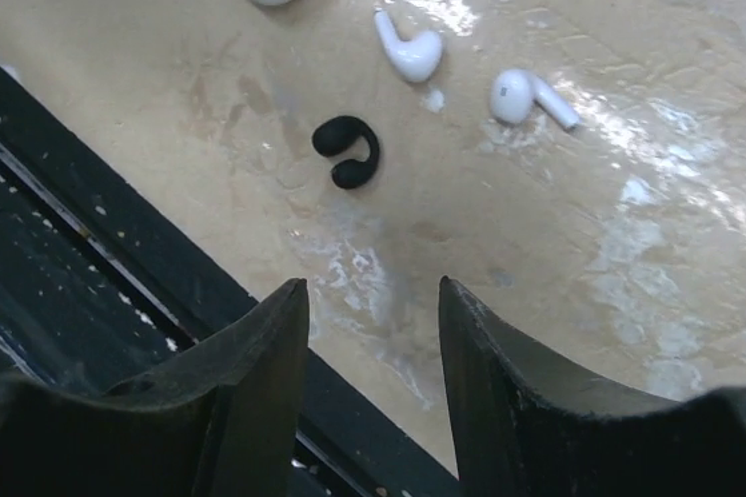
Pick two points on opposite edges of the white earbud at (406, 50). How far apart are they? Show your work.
True size: about 2.3 cm
Edge pixels: (379, 38), (438, 64)
Size in pixels = sqrt((438 - 379)^2 + (64 - 38)^2) = 64 px
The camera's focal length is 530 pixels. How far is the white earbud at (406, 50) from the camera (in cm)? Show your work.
Depth = focal length * true size / size in pixels = 530 * 2.3 / 64 = 19.0 cm
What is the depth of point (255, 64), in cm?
21.1
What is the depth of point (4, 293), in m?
0.25
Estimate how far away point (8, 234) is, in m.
0.25
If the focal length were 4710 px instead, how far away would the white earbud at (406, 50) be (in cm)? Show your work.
Depth = focal length * true size / size in pixels = 4710 * 2.3 / 64 = 169.3 cm
